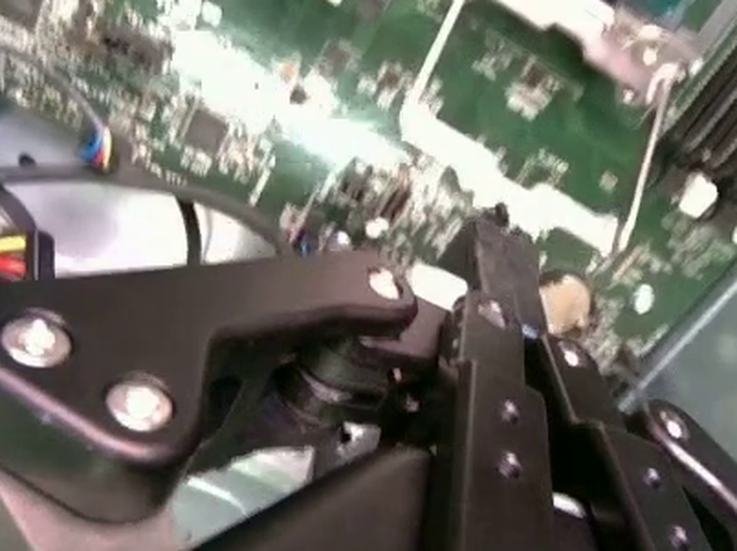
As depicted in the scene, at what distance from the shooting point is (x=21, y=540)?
0.214 feet

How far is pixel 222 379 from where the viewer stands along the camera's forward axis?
0.315 feet

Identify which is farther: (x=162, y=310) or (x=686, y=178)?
(x=686, y=178)

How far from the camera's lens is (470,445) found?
3.22 inches

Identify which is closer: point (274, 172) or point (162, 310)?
point (162, 310)

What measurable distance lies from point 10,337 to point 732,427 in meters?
0.19

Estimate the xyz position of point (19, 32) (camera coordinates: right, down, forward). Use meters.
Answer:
(-0.097, -0.068, 0.214)

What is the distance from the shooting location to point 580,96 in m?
0.20

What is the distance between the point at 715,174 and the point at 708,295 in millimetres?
46

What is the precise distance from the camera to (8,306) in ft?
0.25

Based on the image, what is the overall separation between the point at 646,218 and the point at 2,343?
194 millimetres

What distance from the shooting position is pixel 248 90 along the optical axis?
0.21 metres

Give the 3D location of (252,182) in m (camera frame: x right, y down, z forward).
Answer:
(-0.035, -0.029, 0.229)

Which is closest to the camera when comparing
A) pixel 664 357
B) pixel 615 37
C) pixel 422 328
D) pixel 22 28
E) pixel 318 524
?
pixel 318 524

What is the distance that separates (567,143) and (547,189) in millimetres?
15

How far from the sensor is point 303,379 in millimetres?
109

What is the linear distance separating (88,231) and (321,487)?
206 millimetres

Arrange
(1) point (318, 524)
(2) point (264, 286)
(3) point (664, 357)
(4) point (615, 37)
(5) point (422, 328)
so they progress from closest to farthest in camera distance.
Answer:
1. (1) point (318, 524)
2. (2) point (264, 286)
3. (5) point (422, 328)
4. (4) point (615, 37)
5. (3) point (664, 357)

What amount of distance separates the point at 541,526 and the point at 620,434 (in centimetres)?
3.1

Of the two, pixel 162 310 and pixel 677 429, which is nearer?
pixel 162 310

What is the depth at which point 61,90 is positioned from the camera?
8.68 inches

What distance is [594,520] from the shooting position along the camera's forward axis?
9.0cm

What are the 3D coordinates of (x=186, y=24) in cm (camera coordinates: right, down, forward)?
(-5.0, -6.9, 20.8)
